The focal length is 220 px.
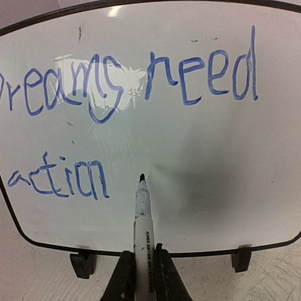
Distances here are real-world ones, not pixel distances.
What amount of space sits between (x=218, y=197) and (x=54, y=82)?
14.5 centimetres

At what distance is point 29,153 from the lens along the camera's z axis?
0.154m

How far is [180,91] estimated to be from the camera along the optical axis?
0.431 feet

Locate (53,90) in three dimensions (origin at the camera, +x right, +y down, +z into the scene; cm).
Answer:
(-6.7, -4.2, 13.5)

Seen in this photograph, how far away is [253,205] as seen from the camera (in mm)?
159

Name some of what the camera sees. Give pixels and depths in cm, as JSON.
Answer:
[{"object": "marker", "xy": [142, 210], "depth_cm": 11.0}]

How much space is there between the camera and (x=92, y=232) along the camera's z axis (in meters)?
0.179

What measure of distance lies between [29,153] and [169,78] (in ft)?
0.397

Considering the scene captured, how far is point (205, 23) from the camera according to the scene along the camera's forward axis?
0.375ft

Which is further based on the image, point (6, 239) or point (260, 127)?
point (6, 239)

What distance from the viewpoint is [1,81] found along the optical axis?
0.134 m

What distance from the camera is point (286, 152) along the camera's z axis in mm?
141

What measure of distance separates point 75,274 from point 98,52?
215 mm

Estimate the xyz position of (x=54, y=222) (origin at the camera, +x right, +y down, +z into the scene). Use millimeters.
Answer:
(-88, 66, 179)

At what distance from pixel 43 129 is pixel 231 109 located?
0.435 feet

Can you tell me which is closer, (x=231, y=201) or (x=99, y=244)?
(x=231, y=201)

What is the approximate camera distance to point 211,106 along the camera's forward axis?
0.133 m

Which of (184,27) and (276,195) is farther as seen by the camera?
(276,195)
